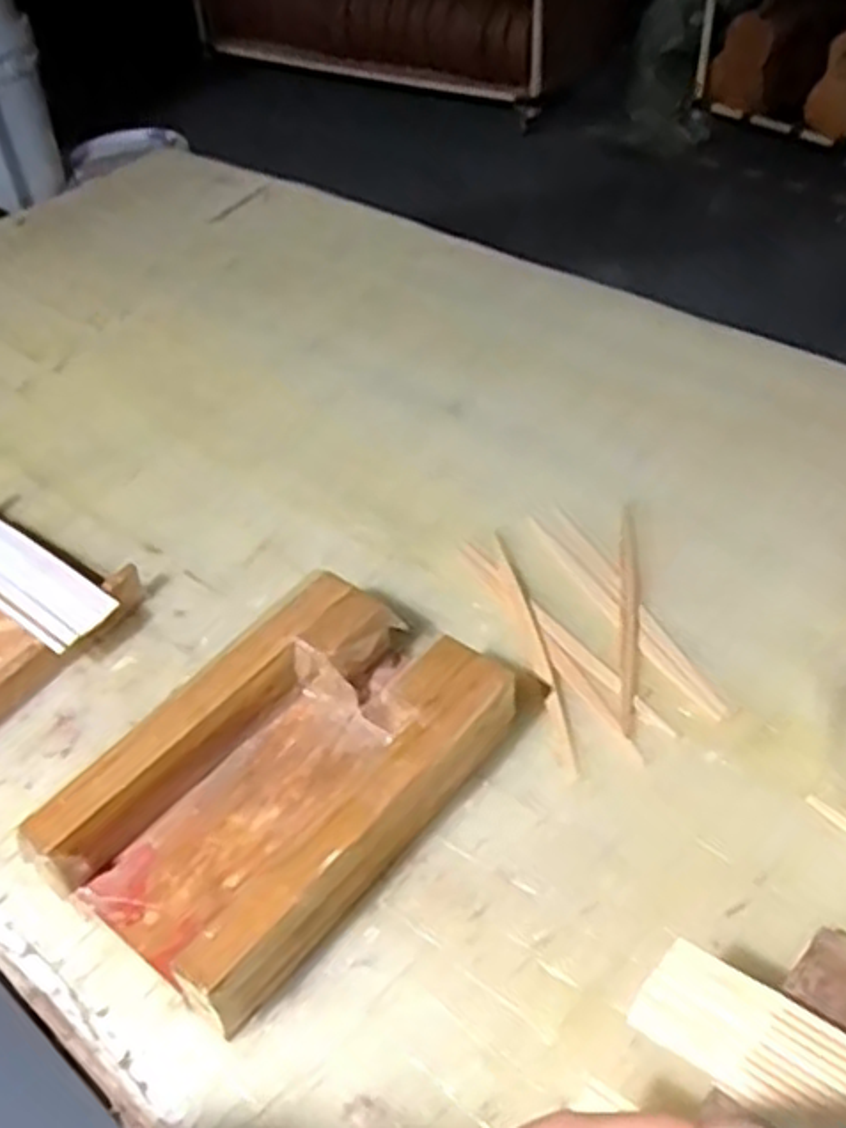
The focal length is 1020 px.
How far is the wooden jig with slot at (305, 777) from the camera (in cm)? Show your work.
Edge pixels: (454, 638), (149, 966)
Real span ≈ 28.7 cm
Span in pixels = sqrt((454 - 149)^2 + (966 - 638)^2) = 448 px
Distance = focal length * real span / span in pixels = 1020 * 28.7 / 448 = 65.3 cm
